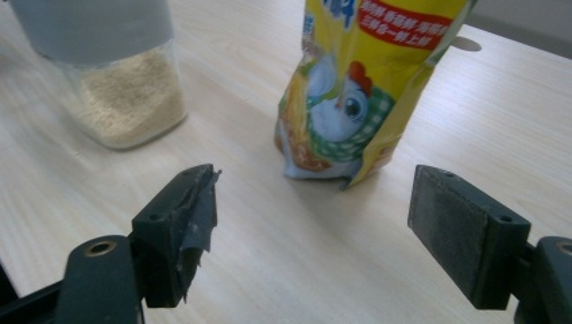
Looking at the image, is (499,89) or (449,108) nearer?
(449,108)

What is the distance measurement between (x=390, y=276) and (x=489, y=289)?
0.099m

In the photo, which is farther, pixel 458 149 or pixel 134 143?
pixel 458 149

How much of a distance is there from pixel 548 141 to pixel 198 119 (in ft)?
1.012

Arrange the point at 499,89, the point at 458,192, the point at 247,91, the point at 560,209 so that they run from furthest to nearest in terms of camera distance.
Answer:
1. the point at 499,89
2. the point at 247,91
3. the point at 560,209
4. the point at 458,192

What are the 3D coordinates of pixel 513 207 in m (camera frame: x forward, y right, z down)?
(0.204, 0.159, 0.032)

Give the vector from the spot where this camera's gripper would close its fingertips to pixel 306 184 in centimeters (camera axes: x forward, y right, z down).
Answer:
(9.0, 0.6, 0.9)

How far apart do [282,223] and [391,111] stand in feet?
0.301

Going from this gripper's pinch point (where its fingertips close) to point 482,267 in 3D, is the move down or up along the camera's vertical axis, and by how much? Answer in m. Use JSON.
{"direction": "down", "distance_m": 0.019}

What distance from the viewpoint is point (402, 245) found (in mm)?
176

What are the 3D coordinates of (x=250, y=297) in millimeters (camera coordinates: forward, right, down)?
(148, -18, 69)

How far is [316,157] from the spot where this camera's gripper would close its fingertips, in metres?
0.060

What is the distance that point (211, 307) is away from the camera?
0.144 m

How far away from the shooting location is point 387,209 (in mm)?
193

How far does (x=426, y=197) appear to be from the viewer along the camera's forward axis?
0.091 meters

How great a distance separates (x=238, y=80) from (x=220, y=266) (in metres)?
0.189

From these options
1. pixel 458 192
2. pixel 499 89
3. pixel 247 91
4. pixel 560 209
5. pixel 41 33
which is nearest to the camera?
pixel 458 192

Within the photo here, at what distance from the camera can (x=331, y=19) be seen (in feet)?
0.451

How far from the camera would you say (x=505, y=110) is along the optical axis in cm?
29.1

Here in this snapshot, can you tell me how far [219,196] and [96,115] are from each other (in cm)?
10.0

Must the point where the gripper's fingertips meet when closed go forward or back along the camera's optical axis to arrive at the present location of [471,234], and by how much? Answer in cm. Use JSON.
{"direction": "back", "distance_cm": 4.0}

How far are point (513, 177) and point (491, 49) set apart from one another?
260 millimetres

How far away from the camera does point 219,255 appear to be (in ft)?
0.532

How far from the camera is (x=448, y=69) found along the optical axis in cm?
34.2

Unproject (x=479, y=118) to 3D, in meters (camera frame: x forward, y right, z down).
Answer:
(0.277, 0.185, -0.042)

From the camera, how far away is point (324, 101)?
0.525 ft

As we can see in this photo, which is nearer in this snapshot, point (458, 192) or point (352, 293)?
point (458, 192)
